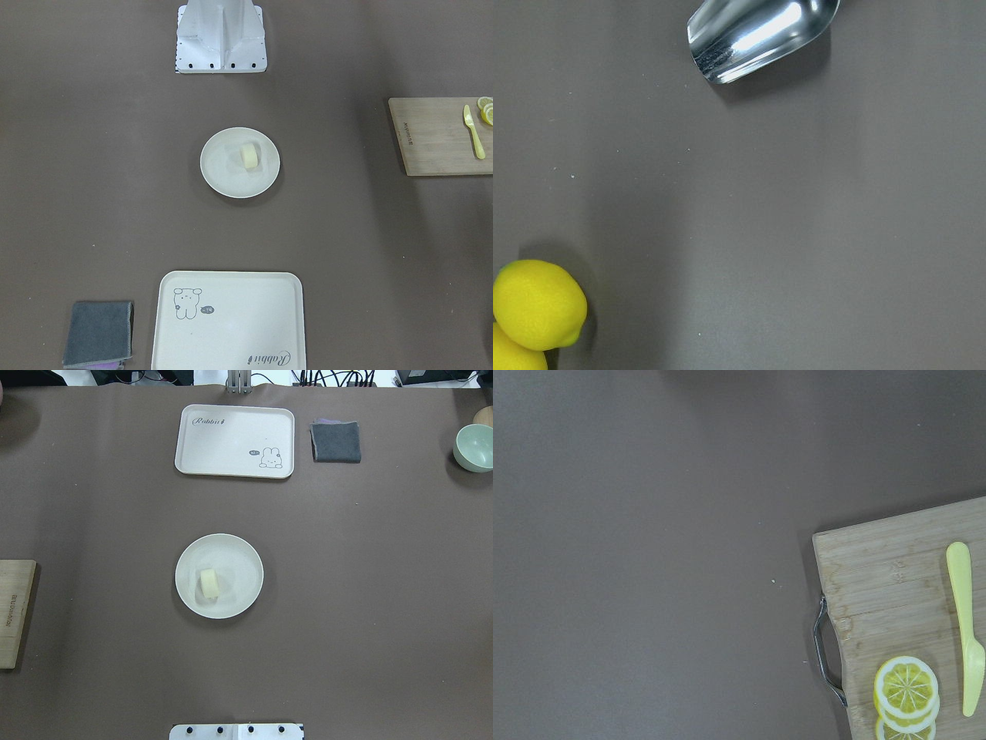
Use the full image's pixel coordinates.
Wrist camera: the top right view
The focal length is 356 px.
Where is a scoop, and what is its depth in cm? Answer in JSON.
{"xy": [759, 34], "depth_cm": 32.4}
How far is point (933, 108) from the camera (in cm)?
34.2
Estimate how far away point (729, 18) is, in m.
0.33
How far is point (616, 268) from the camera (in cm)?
34.8
